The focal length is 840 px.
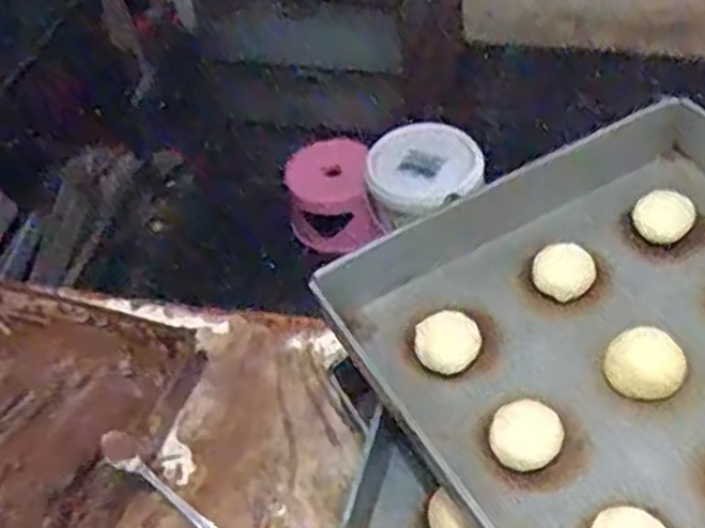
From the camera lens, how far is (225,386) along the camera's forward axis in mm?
942

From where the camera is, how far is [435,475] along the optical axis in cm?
64.9

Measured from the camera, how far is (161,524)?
2.708 feet

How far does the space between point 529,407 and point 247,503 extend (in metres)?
0.315

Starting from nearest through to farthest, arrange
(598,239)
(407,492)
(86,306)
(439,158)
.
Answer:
(407,492) < (598,239) < (86,306) < (439,158)

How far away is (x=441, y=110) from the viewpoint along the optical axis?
7.107 feet

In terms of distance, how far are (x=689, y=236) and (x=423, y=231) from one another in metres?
0.244

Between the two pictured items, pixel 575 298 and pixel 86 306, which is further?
pixel 86 306

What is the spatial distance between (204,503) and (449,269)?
0.331 metres

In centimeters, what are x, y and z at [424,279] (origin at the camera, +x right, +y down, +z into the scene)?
(6.8, 1.6, 76.3)

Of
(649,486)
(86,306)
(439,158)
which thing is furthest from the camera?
(439,158)

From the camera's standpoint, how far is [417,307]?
0.729 metres

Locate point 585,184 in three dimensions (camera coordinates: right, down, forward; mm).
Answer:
(225, -74, 789)

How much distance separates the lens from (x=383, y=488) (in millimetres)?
653

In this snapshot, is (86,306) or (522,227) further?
(86,306)

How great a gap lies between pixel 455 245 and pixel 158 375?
0.353 meters

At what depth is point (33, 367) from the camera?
951 mm

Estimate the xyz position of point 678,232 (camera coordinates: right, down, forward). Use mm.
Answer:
(294, -27, 729)

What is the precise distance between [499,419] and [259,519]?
0.292 m

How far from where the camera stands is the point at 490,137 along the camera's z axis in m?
2.317

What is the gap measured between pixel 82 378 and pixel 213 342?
5.61 inches

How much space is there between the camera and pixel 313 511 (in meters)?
0.819
